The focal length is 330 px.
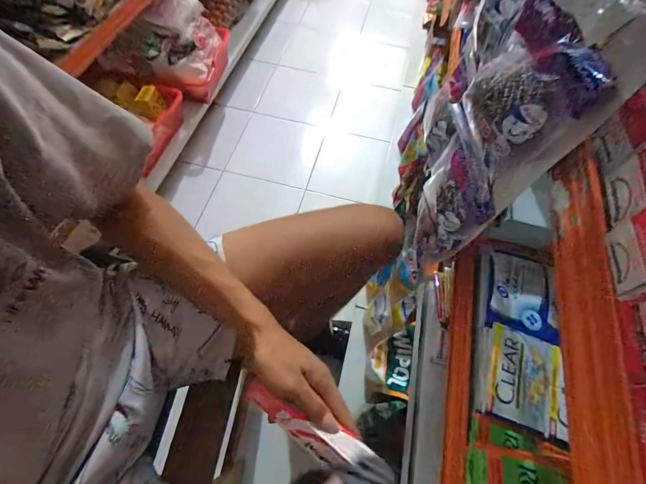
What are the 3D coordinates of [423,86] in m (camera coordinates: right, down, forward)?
(0.333, -0.511, 1.034)

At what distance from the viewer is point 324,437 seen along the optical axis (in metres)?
0.33

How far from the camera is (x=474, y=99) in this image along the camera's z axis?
0.23 meters

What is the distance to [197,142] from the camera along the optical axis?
1.14 meters

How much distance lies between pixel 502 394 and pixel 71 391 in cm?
42.3

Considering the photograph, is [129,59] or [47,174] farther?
[129,59]

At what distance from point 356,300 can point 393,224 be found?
1.426ft

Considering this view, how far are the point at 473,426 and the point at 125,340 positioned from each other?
37.6cm

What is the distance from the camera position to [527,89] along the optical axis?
0.19m

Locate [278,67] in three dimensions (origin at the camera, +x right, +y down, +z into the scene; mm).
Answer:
(-208, -828, 1514)

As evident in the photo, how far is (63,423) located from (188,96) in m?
1.00

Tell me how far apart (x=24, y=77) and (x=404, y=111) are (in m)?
1.33

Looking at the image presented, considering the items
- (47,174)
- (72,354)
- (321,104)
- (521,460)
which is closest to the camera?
(47,174)

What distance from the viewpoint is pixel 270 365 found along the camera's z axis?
0.34 metres

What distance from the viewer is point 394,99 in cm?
137.0

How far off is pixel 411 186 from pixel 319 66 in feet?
3.47

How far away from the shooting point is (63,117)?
0.892 feet

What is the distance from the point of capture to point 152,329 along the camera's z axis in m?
0.40

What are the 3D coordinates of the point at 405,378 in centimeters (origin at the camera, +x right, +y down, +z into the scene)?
(15.7, 25.5, 61.5)

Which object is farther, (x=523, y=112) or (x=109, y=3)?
(x=109, y=3)

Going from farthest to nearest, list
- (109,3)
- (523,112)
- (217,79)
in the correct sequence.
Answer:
(217,79) > (109,3) > (523,112)

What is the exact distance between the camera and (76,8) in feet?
2.54

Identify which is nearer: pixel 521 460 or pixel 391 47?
pixel 521 460
